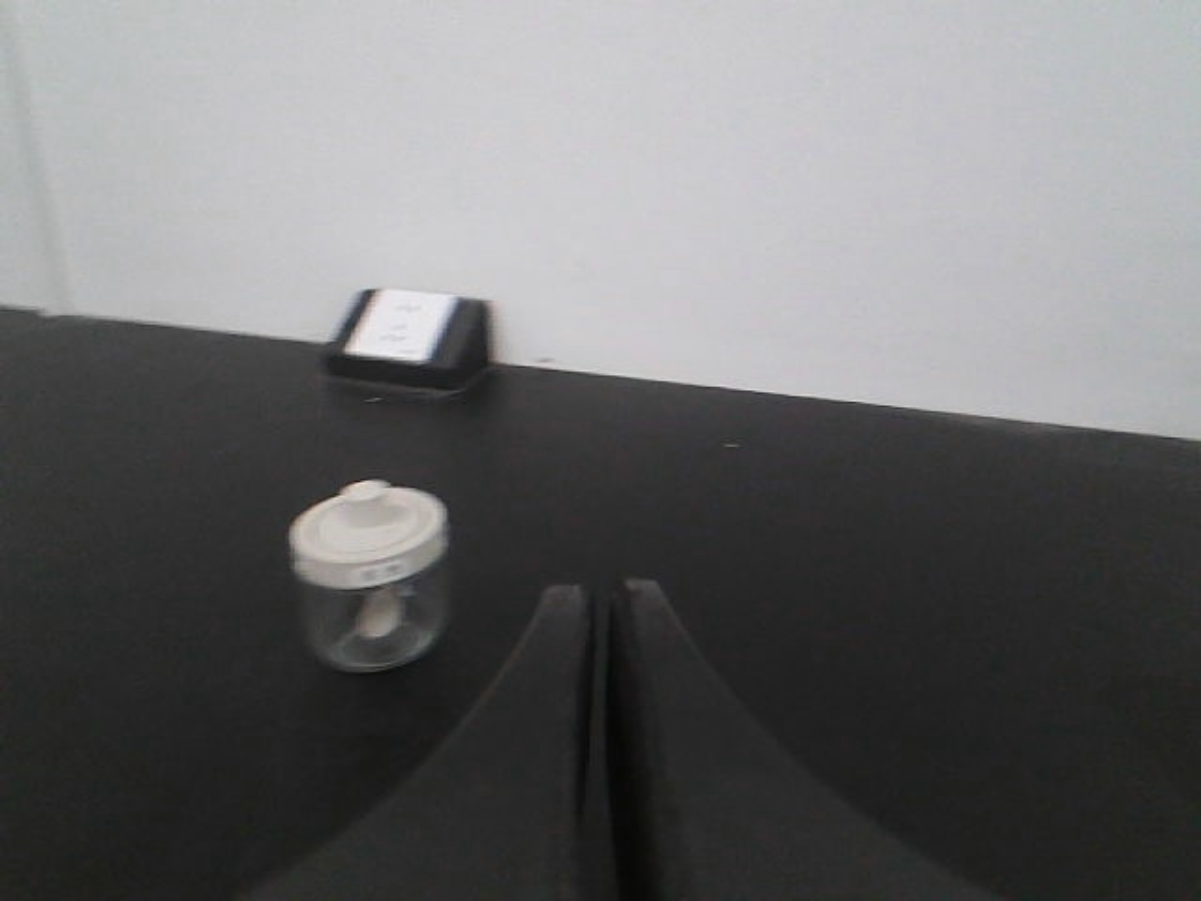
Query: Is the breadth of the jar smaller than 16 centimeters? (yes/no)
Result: Yes.
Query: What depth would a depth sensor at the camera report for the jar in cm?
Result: 48.5 centimeters.
